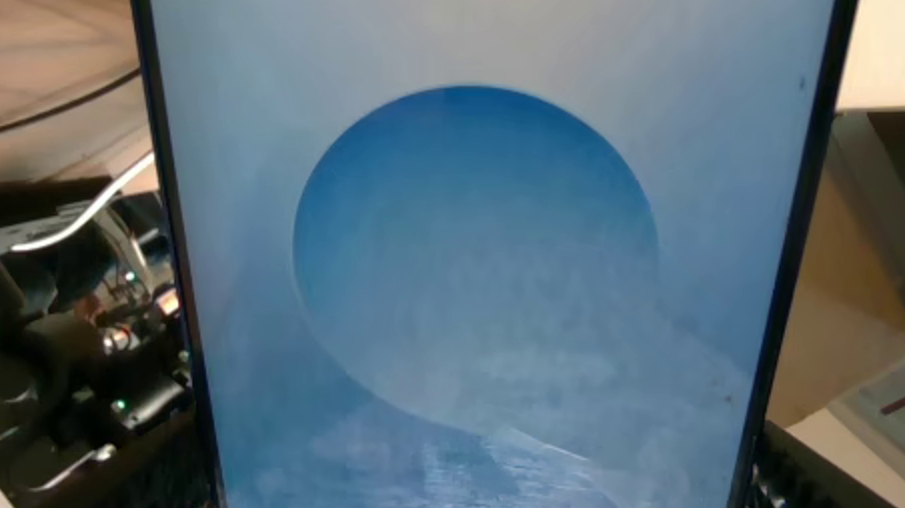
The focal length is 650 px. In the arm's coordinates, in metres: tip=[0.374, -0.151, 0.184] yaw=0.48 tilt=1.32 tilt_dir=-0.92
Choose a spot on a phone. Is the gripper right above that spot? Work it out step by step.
Phone: at (475, 261)
Where the gripper would land: (472, 450)
Gap right in the image: about 0.018 m
Gap up in the image: about 0.015 m
Image right, in the arm's axes = (cos(yaw), sin(yaw)) = (cos(0.48), sin(0.48)) = (0.887, 0.462)
Image up, in the arm's axes = (-sin(yaw), cos(yaw)) = (-0.462, 0.887)
Move = gap right * image right + gap up * image up = 0.018 * (0.887, 0.462) + 0.015 * (-0.462, 0.887) = (0.009, 0.022) m
Target = tip + move = (0.374, -0.151) + (0.009, 0.022) = (0.383, -0.129) m
Distance to move = sqrt(0.009^2 + 0.022^2) = 0.024 m
Lined up (within 0.02 m)? 0.024 >= 0.02, so no
